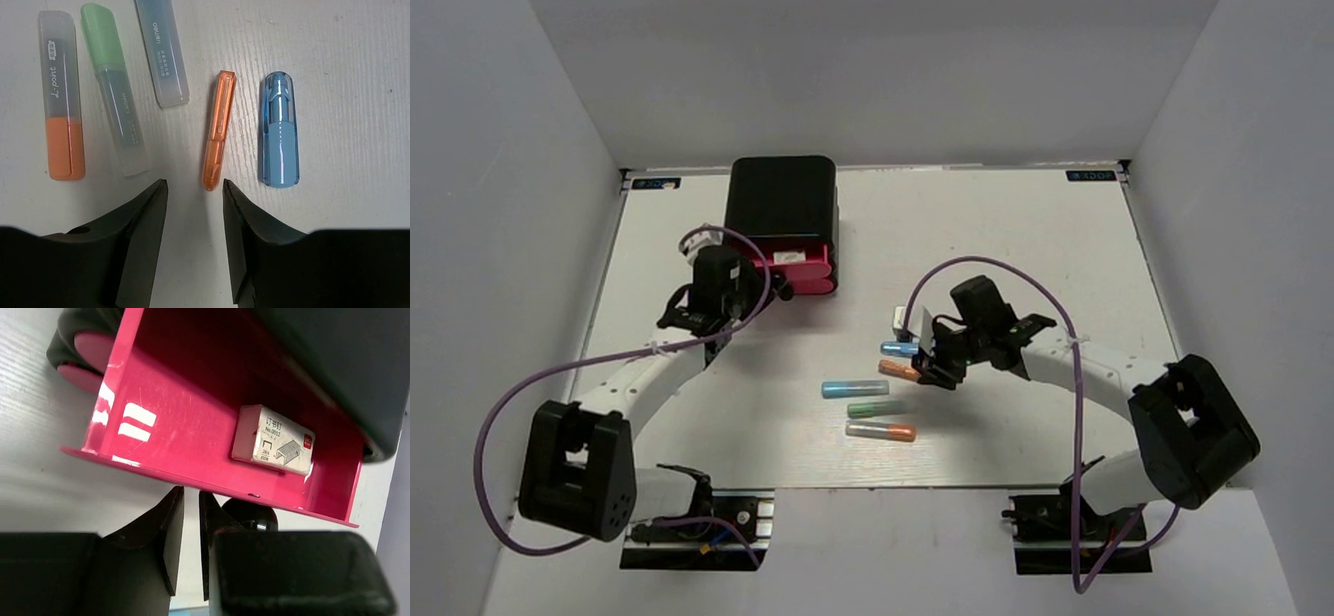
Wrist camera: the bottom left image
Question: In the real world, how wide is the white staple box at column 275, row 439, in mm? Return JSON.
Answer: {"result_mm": 32}

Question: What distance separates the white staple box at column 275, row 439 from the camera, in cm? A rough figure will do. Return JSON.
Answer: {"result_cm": 15}

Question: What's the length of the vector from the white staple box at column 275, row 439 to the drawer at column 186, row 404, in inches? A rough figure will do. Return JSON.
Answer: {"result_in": 2}

